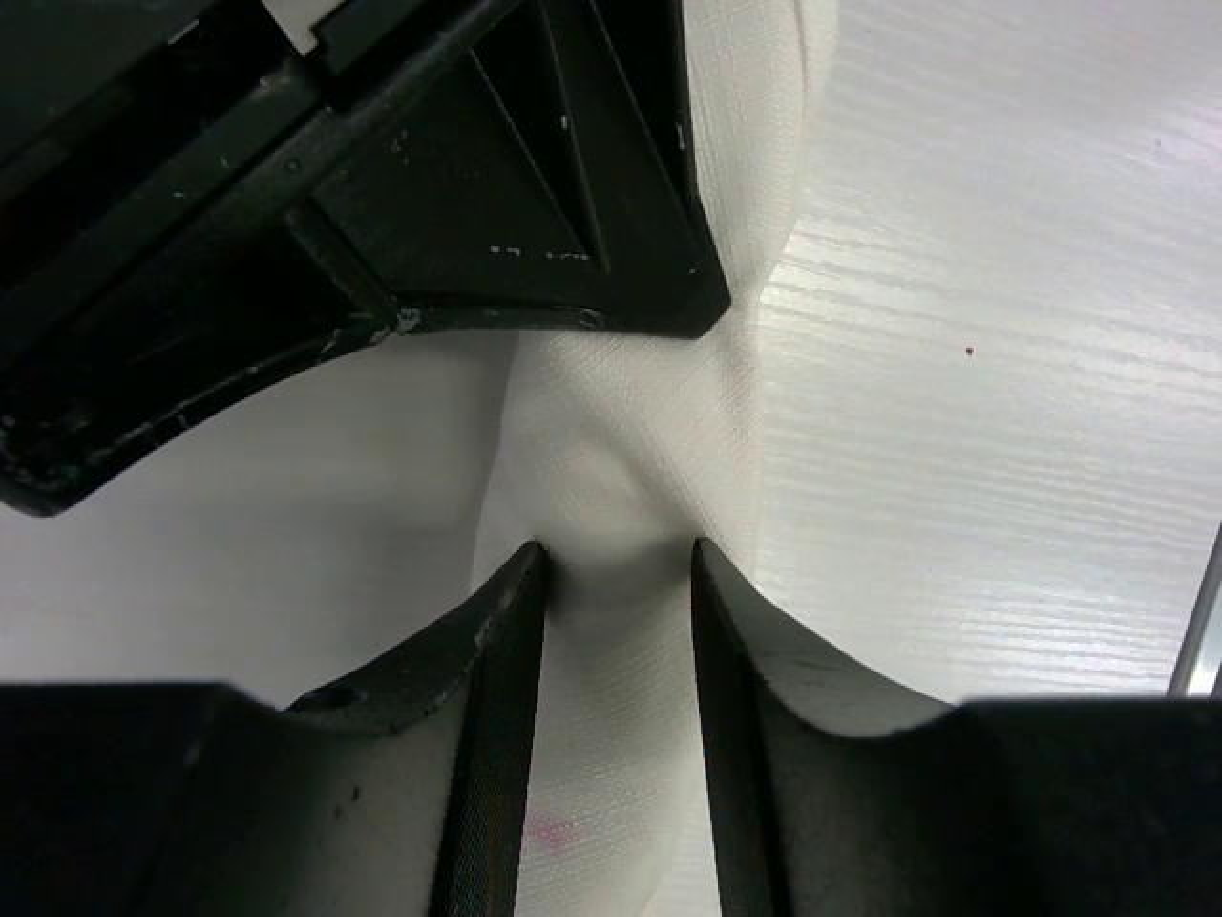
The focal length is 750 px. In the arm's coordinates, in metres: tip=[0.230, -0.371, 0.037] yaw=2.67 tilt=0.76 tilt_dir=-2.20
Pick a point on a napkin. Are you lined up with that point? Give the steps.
Napkin: pixel (631, 430)
Going straight down, the gripper lands at: (607, 545)
Error right in the picture ≈ 0.004 m
Error up in the picture ≈ 0.025 m
Picture right, in the arm's axes = (cos(yaw), sin(yaw)) = (cos(2.67), sin(2.67)) = (-0.891, 0.454)
Picture up, in the arm's axes = (-sin(yaw), cos(yaw)) = (-0.454, -0.891)
Move = error right * picture right + error up * picture up = 0.004 * (-0.891, 0.454) + 0.025 * (-0.454, -0.891) = (-0.015, -0.020) m
New position = tip + move = (0.230, -0.371) + (-0.015, -0.020) = (0.215, -0.391) m
Distance to move = sqrt((-0.015)^2 + (-0.020)^2) = 0.025 m
Lined up (within 0.02 m)? 0.025 >= 0.02, so no
